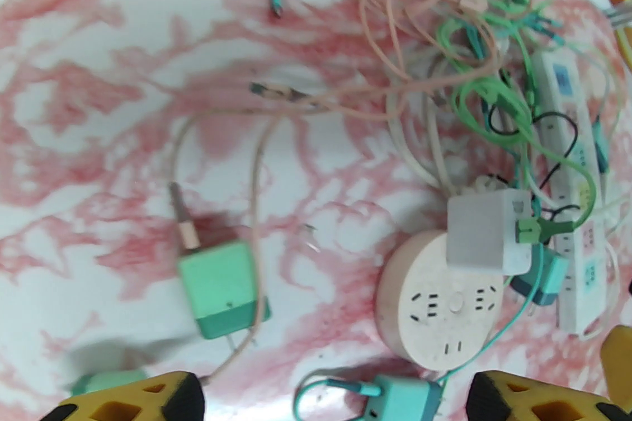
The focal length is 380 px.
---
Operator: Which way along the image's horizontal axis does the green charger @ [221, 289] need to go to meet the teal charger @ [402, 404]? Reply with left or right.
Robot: Right
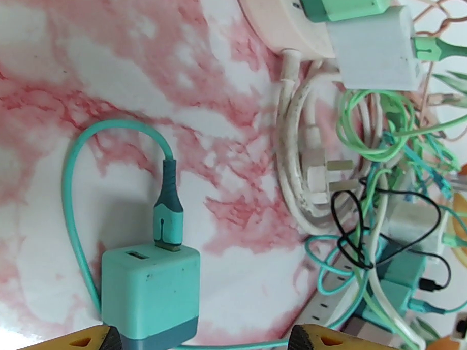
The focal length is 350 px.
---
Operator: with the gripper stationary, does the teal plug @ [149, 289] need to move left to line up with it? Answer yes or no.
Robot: No
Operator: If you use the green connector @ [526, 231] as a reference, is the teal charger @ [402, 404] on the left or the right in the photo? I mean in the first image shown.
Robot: Left
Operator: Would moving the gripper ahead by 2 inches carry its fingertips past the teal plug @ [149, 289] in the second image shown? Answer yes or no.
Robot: Yes
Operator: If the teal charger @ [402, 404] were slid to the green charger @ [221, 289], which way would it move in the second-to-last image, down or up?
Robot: Up
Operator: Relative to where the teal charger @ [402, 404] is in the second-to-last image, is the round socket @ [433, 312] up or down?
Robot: Up
